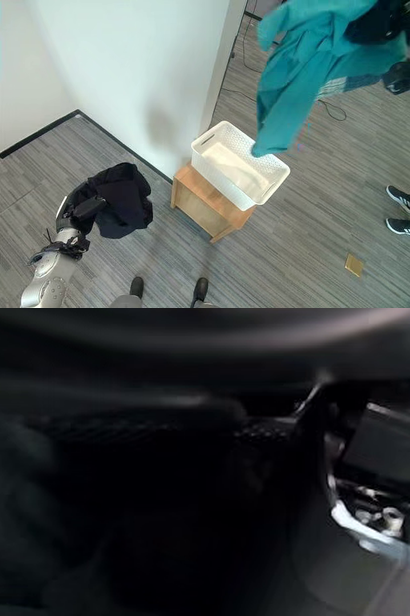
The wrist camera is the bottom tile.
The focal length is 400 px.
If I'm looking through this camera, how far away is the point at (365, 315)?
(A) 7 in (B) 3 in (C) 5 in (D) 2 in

(D) 2 in

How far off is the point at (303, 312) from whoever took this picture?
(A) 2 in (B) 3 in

(A) 2 in

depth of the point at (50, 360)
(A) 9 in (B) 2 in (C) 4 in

(B) 2 in

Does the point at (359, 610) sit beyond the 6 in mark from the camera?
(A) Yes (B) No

(B) No

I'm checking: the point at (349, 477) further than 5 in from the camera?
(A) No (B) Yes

(A) No

